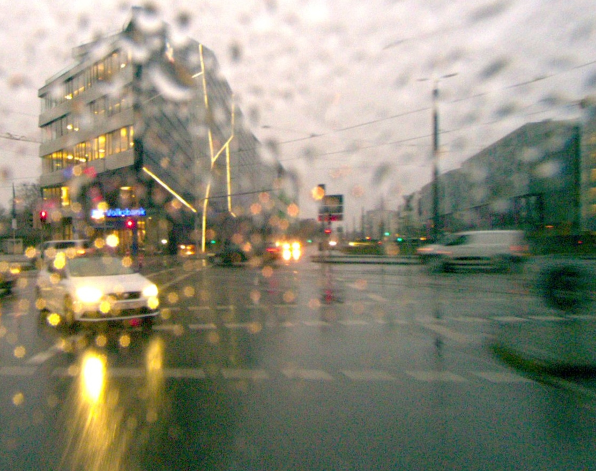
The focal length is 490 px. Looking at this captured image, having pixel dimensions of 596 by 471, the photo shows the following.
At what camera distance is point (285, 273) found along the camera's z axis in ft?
77.5

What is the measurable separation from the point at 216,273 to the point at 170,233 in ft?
91.0

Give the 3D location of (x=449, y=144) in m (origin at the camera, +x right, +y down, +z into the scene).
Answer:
(9.06, -5.76, 35.22)

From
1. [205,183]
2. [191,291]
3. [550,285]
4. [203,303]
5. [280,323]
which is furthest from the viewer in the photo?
[205,183]

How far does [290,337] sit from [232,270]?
17.3 metres

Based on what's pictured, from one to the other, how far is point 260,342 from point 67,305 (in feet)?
12.3

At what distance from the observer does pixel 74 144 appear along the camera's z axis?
48144 mm

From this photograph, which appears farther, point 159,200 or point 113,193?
point 113,193

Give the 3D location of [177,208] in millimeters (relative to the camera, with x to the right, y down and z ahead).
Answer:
(-12486, -2835, 48801)

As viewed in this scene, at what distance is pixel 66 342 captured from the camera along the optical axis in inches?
352

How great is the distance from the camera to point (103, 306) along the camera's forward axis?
8.36 metres

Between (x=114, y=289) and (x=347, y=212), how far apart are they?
3511 cm

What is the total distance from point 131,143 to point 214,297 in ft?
105

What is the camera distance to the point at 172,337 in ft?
27.9

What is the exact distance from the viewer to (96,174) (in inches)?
1806

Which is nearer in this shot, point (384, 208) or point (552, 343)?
point (552, 343)

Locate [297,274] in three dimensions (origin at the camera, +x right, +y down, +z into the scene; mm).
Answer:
(-237, 1741, 22853)

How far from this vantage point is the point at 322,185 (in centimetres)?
4292

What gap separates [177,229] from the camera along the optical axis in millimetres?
48925

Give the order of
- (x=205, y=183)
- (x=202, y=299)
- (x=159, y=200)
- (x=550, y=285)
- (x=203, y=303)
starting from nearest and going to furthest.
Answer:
(x=550, y=285)
(x=203, y=303)
(x=202, y=299)
(x=159, y=200)
(x=205, y=183)

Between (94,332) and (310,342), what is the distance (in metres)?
3.86

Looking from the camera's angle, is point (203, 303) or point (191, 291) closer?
point (203, 303)

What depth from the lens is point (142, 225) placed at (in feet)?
174
